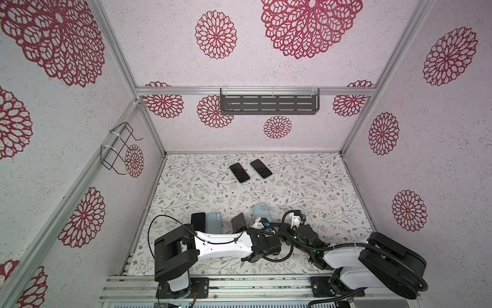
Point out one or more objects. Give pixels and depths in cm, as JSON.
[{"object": "phone in grey case", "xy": [241, 175], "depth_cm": 111.9}, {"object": "black phone", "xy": [261, 169], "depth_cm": 114.5}]
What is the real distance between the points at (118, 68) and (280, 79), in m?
0.73
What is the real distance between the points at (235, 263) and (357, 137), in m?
0.99
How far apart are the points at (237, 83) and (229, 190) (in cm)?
55.1
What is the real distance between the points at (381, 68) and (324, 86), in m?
0.25
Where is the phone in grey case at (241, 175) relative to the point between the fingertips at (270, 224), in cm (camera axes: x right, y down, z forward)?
-13.4, -21.5, 26.0
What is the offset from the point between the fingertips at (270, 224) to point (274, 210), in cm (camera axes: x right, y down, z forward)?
4.0, -3.7, 12.1
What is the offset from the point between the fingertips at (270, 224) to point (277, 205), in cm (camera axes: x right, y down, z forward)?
5.8, -5.8, 13.7
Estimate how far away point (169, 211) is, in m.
0.97
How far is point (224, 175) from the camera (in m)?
1.12
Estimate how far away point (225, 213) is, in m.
0.97
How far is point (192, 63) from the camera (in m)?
0.86
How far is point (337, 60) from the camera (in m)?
0.86
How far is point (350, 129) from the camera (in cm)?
114.8
